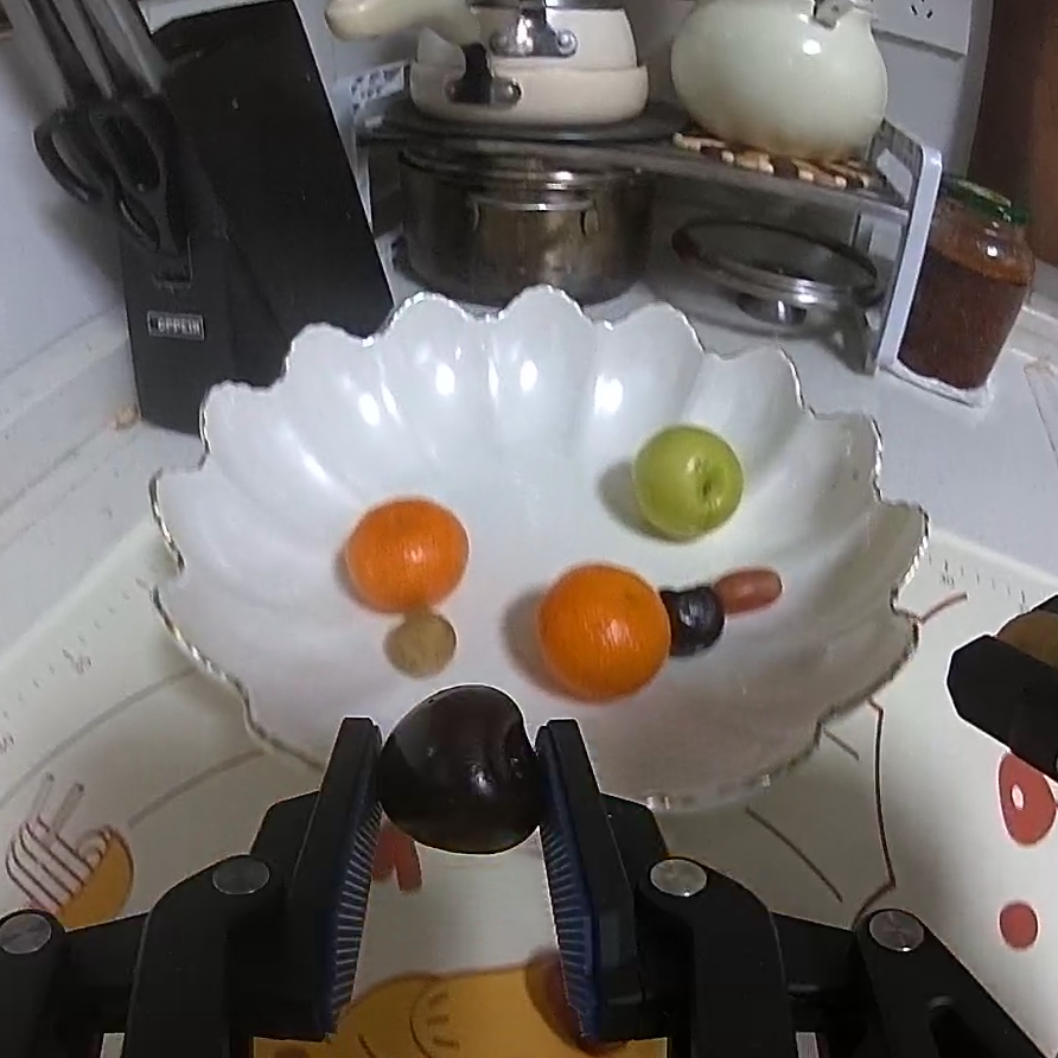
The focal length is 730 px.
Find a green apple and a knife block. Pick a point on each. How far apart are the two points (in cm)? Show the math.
Green apple: at (687, 480), depth ≈ 28.8 cm
Knife block: at (241, 201), depth ≈ 31.3 cm
Gap in the image plane ≈ 24.4 cm
Depth gap = 31.3 − 28.8 = 2.5 cm
Distance = √(gap in the image plane² + depth gap²) = √(24.4² + 2.5²) = 24.5 cm
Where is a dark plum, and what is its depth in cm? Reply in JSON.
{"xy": [459, 785], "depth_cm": 10.7}
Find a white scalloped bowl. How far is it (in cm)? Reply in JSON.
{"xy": [501, 413], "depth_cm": 36.3}
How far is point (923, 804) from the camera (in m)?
0.221
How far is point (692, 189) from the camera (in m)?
0.551
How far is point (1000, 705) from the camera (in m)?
0.113
